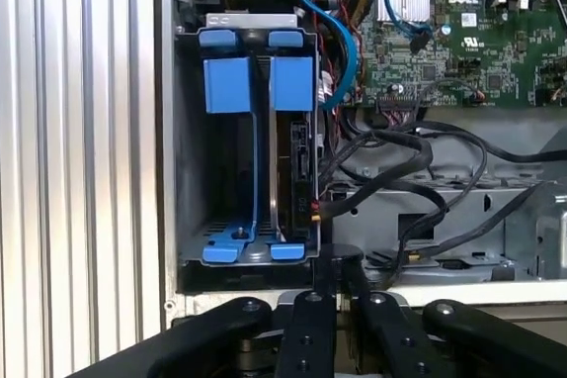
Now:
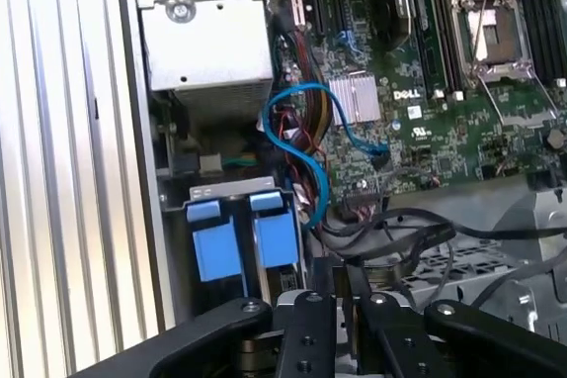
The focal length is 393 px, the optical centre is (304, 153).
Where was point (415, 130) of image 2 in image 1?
[466, 39]
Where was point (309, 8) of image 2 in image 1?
out of view
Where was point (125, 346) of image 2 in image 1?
[140, 215]
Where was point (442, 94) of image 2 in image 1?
out of view
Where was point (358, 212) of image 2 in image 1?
[389, 116]
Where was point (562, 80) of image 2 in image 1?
out of view
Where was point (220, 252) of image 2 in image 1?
[231, 86]
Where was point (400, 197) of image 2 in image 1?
[438, 110]
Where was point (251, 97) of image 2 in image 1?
out of view
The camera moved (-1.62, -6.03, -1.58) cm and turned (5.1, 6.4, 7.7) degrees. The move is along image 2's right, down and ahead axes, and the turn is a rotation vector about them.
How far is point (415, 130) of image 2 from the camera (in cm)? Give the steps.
Match in image 1: (466, 39)
Lens distortion: small
Without the rotation = (466, 39) rotated by (-5.1, -6.4, -7.7) degrees = (401, 63)
Disparity in y = 63 − 130 = -67 px
Pixels from centre = 63 − 153 = -90 px
Depth = (focal length × move down − pixels from centre × move ahead) ÷ disparity = (393 × (-6.03) − (-90) × (-1.58)) ÷ (-67) = (-2369.79 − 142.2) ÷ (-67) = -2511.99 ÷ (-67) = 37.5 cm
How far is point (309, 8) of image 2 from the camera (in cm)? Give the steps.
Match in image 1: out of view, so can't triangulate
Depth by eye ≈ 35.2 cm
